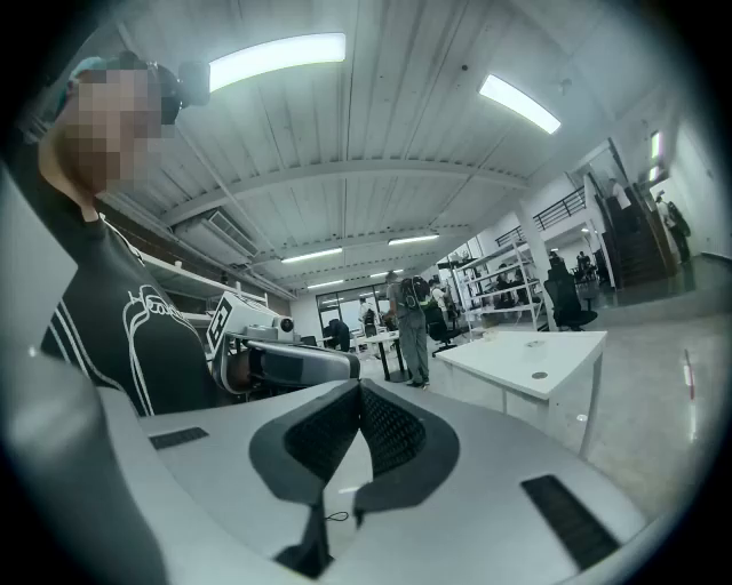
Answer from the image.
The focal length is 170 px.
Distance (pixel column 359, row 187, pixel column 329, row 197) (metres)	0.40
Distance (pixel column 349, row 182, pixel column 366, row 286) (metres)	3.31
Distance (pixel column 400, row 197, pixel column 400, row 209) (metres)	0.34
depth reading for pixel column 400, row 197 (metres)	2.34
